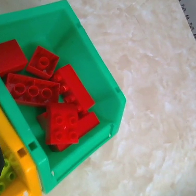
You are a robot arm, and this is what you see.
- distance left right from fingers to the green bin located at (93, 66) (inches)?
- 0.4 inches left.
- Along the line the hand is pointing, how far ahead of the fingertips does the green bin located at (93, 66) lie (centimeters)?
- 16.2 centimeters.
